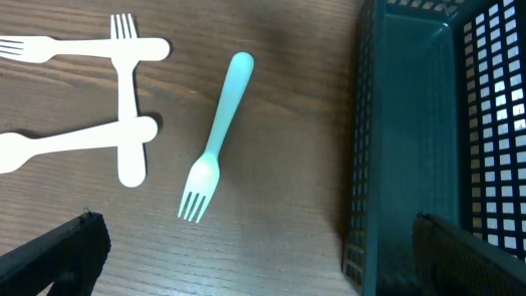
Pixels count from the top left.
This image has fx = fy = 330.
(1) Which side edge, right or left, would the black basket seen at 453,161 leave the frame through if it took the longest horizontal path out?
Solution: left
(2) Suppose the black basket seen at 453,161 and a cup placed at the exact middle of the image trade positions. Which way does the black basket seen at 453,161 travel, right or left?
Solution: left
